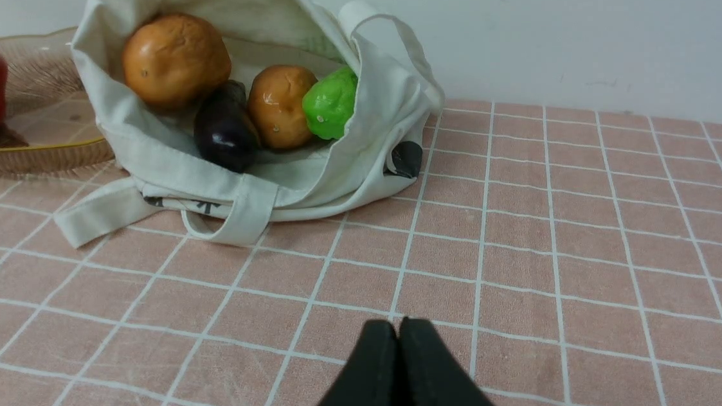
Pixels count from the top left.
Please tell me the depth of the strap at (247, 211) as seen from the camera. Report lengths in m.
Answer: Looks like 0.353 m.
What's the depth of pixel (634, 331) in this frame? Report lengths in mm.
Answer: It's about 330 mm away.
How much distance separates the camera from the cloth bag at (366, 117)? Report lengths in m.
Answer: It's roughly 0.395 m from the lens.
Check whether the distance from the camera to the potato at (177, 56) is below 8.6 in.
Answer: No.
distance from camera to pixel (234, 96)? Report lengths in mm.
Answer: I'd say 444 mm.
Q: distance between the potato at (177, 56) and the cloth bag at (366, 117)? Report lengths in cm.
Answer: roughly 13.9 cm
